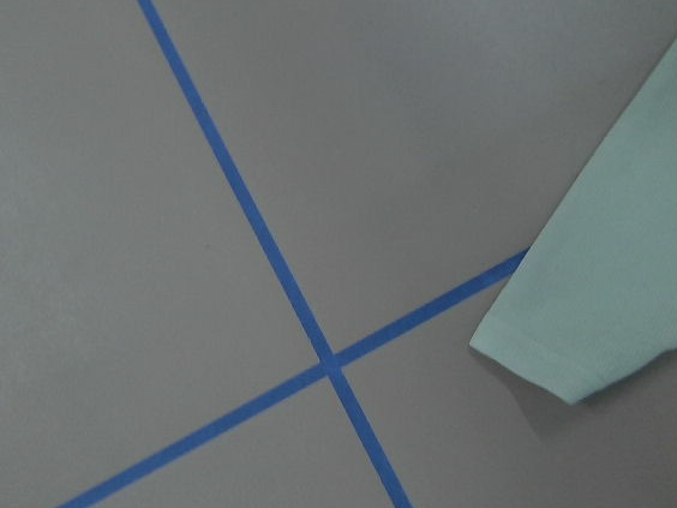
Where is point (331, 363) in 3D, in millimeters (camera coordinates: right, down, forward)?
(-4, 72, 370)

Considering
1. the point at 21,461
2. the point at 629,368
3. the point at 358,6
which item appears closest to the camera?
the point at 629,368

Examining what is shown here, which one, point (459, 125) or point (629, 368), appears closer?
point (629, 368)

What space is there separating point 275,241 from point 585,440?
236 mm

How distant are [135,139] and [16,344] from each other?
16.9cm

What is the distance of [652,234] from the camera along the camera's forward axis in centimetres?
36.5

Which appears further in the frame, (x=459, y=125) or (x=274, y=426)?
(x=459, y=125)

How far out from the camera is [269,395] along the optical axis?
1.211 feet

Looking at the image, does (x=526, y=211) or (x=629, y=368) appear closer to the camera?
(x=629, y=368)

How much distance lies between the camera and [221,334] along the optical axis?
0.380 meters

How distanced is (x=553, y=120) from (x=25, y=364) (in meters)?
0.406

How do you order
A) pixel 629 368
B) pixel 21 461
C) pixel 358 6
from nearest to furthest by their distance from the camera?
pixel 629 368 → pixel 21 461 → pixel 358 6

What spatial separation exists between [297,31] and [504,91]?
0.159m

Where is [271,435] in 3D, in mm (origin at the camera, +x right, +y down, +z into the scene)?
(-44, 119, 364)

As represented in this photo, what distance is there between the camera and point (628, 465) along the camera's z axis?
34.3cm

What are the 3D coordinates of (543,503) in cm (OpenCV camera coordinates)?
(12.5, 15.3, 34.3)

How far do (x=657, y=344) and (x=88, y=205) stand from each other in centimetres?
39.5

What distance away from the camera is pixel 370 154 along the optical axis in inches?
15.61

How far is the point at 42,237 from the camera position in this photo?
406 millimetres

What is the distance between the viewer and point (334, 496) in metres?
0.353

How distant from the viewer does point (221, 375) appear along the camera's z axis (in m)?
0.375

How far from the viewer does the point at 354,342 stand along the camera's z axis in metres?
0.371

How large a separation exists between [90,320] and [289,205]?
162mm
